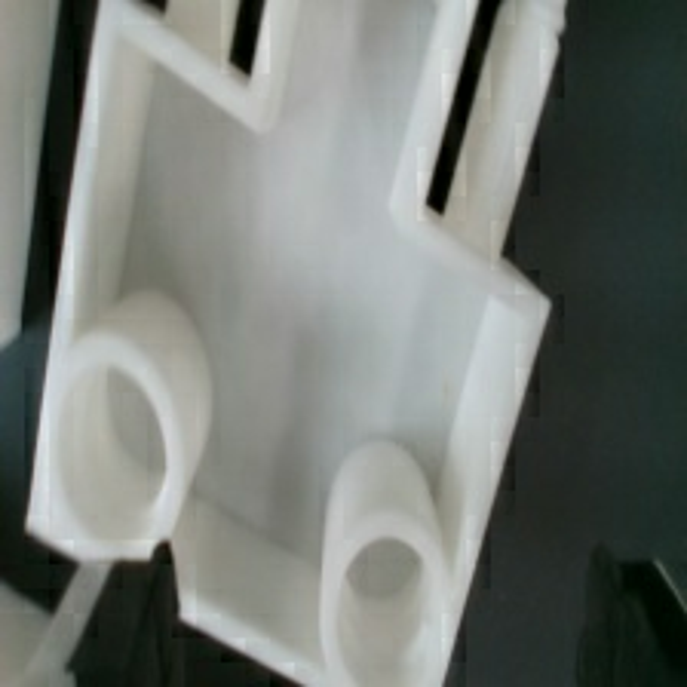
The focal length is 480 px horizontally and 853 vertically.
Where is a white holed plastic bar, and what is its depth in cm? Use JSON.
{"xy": [253, 369], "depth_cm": 13.5}
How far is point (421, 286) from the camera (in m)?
0.132
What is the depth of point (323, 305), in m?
0.133
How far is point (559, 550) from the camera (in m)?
0.148
